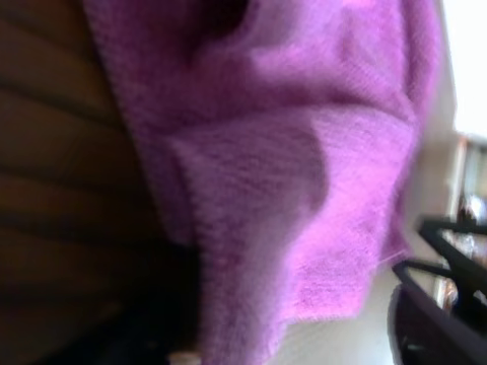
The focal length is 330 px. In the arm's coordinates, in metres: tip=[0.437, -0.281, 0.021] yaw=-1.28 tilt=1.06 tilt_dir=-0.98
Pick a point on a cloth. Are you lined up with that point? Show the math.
Cloth: pixel (272, 89)
Spot straight below the gripper: (236, 286)
Offset right in the picture ≈ 0.041 m
Offset up in the picture ≈ 0.063 m
Picture right, in the arm's axes = (cos(yaw), sin(yaw)) = (cos(-1.28), sin(-1.28)) = (0.287, -0.958)
Picture up, in the arm's axes = (-sin(yaw), cos(yaw)) = (0.958, 0.287)
Move = offset right × picture right + offset up × picture up = 0.041 × (0.287, -0.958) + 0.063 × (0.958, 0.287) = (0.072, -0.021) m
Goal = tip + move = (0.437, -0.281) + (0.072, -0.021) = (0.509, -0.302) m
Length of the move = √(0.072² + (-0.021)²) = 0.075 m
Lined up (within 0.02 m)? 0.075 ≥ 0.02, so no
